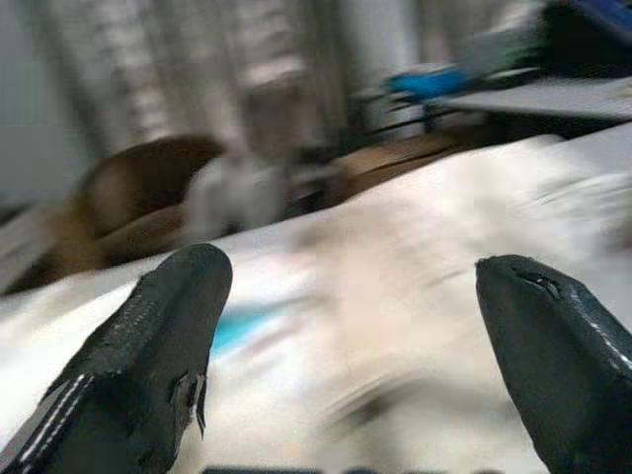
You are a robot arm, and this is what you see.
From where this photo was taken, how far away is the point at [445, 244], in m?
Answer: 0.284 m
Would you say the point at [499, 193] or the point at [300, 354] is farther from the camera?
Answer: the point at [499, 193]
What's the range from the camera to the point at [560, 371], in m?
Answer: 0.069 m
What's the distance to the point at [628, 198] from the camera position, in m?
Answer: 0.282 m
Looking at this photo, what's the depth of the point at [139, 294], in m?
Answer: 0.072 m
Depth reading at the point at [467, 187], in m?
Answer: 0.322 m
